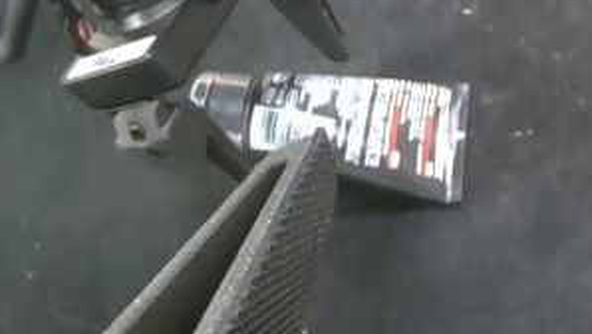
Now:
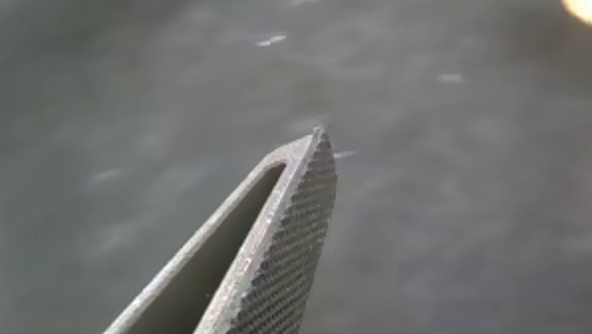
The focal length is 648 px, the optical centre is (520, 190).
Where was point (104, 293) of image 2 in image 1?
hidden
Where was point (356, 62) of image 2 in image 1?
[547, 43]
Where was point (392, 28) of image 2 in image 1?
[587, 17]
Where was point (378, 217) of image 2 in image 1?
[552, 197]
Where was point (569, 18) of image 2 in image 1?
out of view
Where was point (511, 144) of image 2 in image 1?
out of view
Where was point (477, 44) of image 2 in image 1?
out of view
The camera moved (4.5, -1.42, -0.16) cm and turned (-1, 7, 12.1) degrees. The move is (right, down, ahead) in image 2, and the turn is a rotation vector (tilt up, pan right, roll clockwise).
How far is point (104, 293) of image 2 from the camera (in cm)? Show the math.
In image 1: hidden, so can't triangulate
Estimated depth ≈ 29.8 cm
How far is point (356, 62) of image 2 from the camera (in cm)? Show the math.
In image 1: (547, 43)
Lens distortion: small
Corrected for the turn = (547, 43) rotated by (1, -7, -12.1) degrees = (435, 36)
Shift in x = 435 - 356 = 79 px
Pixels from centre = 435 - 520 = -85 px
Depth = (focal length × move right - pixels from centre × move ahead) / shift = (648 × 4.5 - (-85) × (-0.16)) / 79 = (2916 - 13.6) / 79 = 2902.4 / 79 = 36.7 cm
